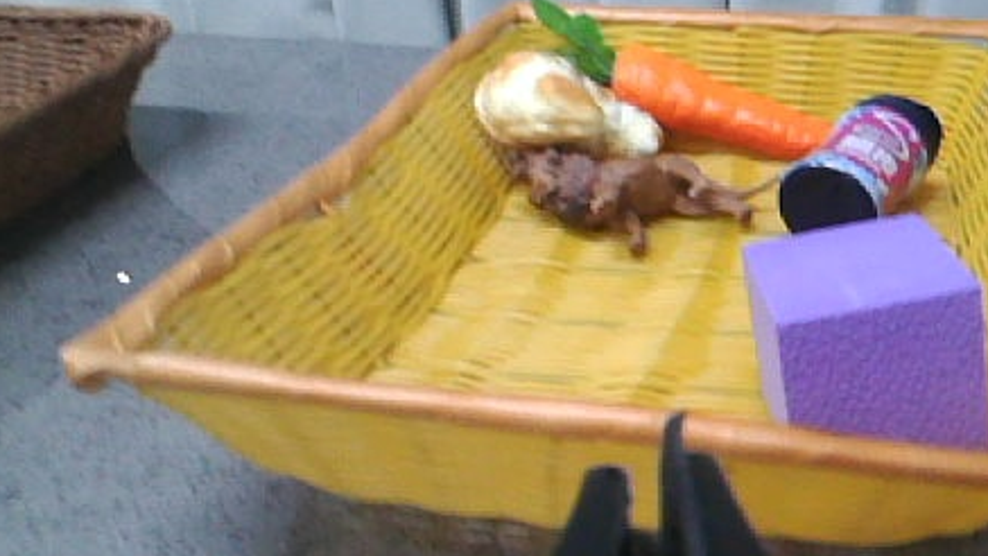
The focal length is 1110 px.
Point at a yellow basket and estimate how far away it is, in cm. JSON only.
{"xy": [396, 335], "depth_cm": 42.9}
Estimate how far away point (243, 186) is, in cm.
58.7
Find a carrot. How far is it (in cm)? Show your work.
Position in the image: (688, 100)
Endpoints: (657, 121), (684, 61)
Span in the image = √((684 - 657)² + (121 - 61)²) = 66 px
Actual span ≈ 3.5 cm
Distance = focal length × actual span / span in the image = 1110 × 3.5 / 66 = 58.9 cm
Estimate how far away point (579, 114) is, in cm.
49.8
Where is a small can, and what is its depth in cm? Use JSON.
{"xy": [878, 154], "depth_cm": 48.3}
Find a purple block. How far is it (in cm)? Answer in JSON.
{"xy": [869, 315], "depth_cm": 31.5}
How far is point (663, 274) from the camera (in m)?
0.481
